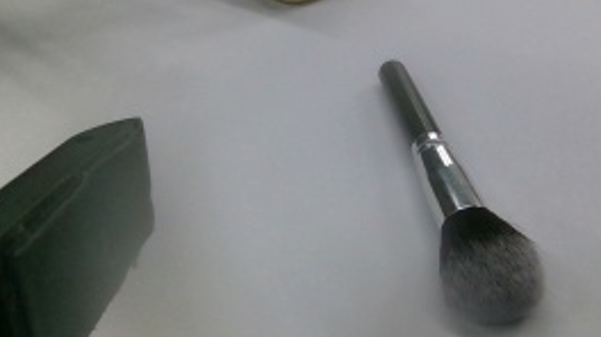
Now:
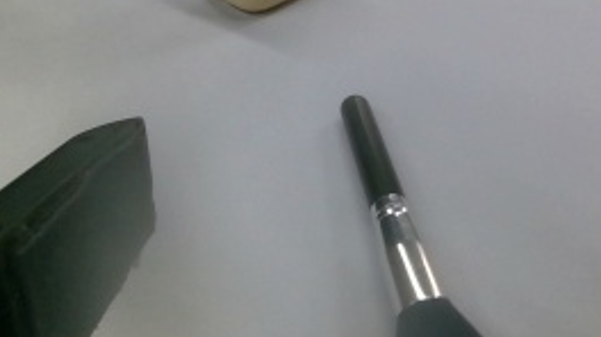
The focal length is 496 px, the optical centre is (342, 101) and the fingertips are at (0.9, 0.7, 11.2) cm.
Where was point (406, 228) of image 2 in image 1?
[445, 157]
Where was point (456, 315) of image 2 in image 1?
[496, 219]
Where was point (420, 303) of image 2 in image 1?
[461, 212]
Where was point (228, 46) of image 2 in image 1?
[268, 29]
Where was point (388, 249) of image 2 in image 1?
[429, 174]
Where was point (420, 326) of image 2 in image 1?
[463, 226]
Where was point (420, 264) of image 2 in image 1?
[461, 182]
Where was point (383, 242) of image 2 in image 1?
[425, 170]
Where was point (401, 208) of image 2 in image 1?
[441, 144]
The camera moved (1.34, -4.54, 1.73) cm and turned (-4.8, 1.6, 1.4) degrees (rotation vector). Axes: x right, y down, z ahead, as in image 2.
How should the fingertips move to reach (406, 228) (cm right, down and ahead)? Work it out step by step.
In image 1: (445, 157)
Lens distortion: small
Without the rotation = (445, 157) rotated by (4.8, -1.6, -1.4) degrees = (431, 113)
Parallax in y = 113 - 228 = -115 px
Pixels from centre = 113 - 101 = 12 px
Depth = (focal length * move down - pixels from centre * move ahead) / parallax = (496 * (-4.54) - 12 * 1.73) / (-115) = (-2251.84 - 20.76) / (-115) = -2272.6 / (-115) = 19.8 cm
Right of the camera = (x - centre x) * depth / focal length = (406 - 342) * 19.8 / 496 = 2.6 cm
Down from the camera = (y - centre y) * depth / focal length = (228 - 101) * 19.8 / 496 = 5.1 cm
From the fingertips = (right, down, depth) - fingertips = (2.6, 5.1, 19.8) - (0.9, 0.7, 11.2) = (1.7, 4.4, 8.6) cm
Is that point where the fingertips would close? no
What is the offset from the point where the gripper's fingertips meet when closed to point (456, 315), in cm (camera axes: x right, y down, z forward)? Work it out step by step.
In image 1: (496, 219)
Lens distortion: small
Without the rotation = (496, 219) rotated by (4.8, -1.6, -1.4) degrees = (481, 172)
Parallax in y = 172 - 315 = -143 px
Pixels from centre = 172 - 101 = 71 px
Depth = (focal length * move down - pixels from centre * move ahead) / parallax = (496 * (-4.54) - 71 * 1.73) / (-143) = (-2251.84 - 122.83) / (-143) = -2374.67 / (-143) = 16.6 cm
Right of the camera = (x - centre x) * depth / focal length = (456 - 342) * 16.6 / 496 = 3.8 cm
Down from the camera = (y - centre y) * depth / focal length = (315 - 101) * 16.6 / 496 = 7.2 cm
From the fingertips = (right, down, depth) - fingertips = (3.8, 7.2, 16.6) - (0.9, 0.7, 11.2) = (2.9, 6.5, 5.4) cm
Is that point where the fingertips would close? no
